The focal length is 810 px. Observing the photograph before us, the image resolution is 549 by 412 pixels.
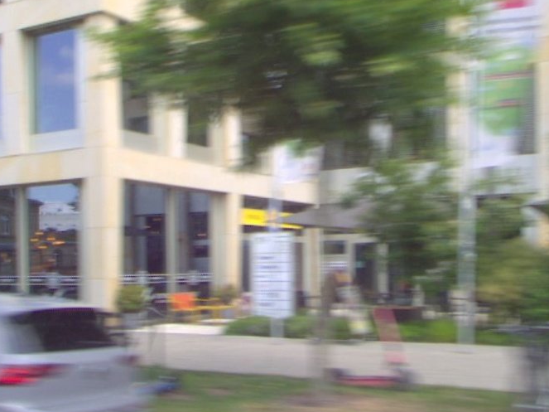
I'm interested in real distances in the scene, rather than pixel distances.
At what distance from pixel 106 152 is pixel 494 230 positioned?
352 inches

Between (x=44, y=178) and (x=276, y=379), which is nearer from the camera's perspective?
(x=276, y=379)

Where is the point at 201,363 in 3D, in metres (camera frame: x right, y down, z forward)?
(-1.15, 2.38, 12.61)

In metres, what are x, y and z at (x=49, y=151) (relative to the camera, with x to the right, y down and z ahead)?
(-5.57, -1.29, 20.01)

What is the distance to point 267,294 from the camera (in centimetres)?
1817

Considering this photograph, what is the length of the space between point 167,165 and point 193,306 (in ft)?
11.7

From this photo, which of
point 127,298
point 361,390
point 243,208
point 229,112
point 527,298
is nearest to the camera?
point 229,112

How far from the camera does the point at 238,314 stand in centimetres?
2109

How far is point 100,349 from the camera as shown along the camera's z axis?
6.22 metres

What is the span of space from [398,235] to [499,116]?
3351mm

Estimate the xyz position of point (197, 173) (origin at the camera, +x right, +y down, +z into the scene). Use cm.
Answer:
(-212, -83, 2233)

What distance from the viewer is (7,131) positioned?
69.5 feet

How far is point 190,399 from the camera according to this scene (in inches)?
388

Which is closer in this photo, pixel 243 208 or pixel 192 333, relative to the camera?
pixel 192 333

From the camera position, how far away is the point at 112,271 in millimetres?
19118

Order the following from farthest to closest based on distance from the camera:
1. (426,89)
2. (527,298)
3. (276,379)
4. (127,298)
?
(127,298), (527,298), (276,379), (426,89)

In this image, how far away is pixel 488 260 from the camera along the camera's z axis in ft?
50.4

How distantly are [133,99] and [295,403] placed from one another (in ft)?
12.6

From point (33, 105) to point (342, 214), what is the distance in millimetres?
8348

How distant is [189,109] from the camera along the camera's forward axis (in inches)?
349

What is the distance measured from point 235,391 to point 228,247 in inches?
524

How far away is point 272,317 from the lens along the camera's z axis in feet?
57.7

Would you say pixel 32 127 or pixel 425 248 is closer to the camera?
pixel 425 248
